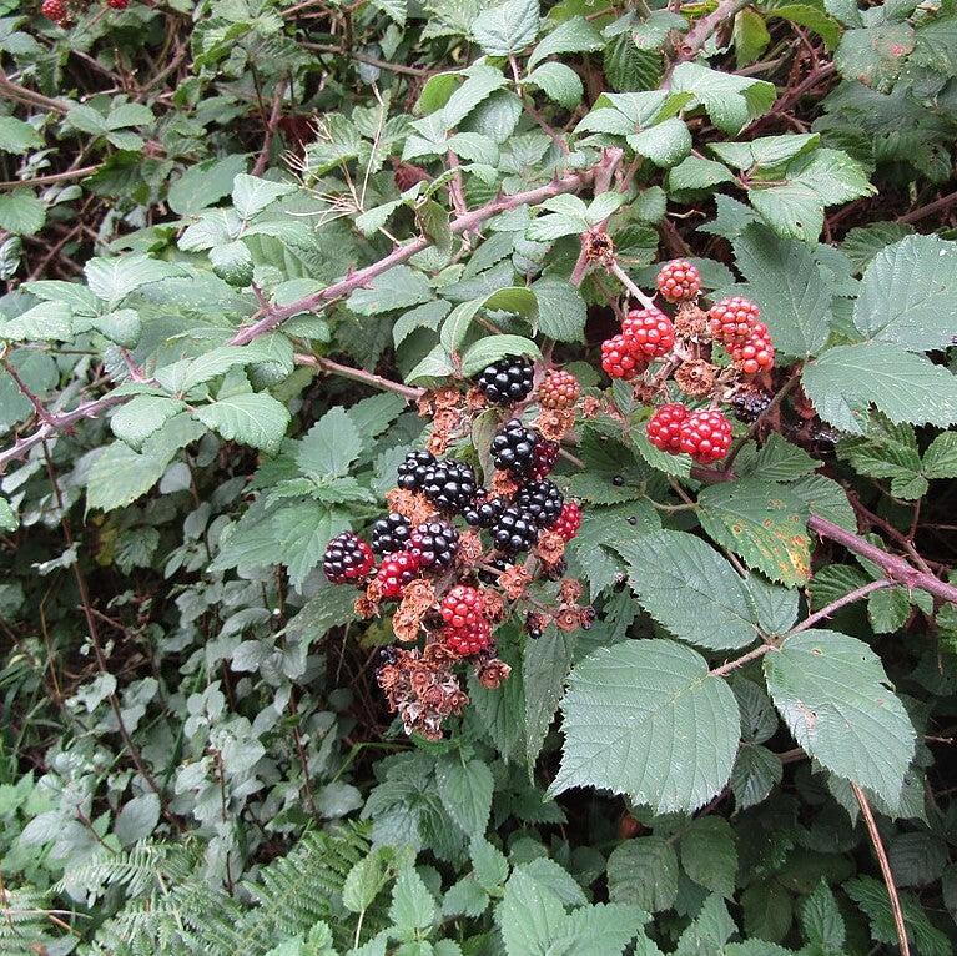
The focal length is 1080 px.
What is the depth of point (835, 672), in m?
0.369
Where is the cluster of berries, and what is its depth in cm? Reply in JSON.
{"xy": [466, 547], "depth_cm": 36.7}
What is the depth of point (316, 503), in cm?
47.8
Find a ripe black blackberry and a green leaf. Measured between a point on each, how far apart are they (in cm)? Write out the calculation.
Ripe black blackberry: at (507, 380), depth ≈ 37.8 cm
Green leaf: at (648, 725), depth ≈ 36.2 cm
Offset in the image plane ≈ 12.6 cm
Depth offset = 37.8 - 36.2 = 1.6 cm
Total distance = sqrt(offset in the image plane^2 + depth offset^2) = sqrt(12.6^2 + 1.6^2) = 12.7 cm
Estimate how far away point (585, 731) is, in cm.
36.1
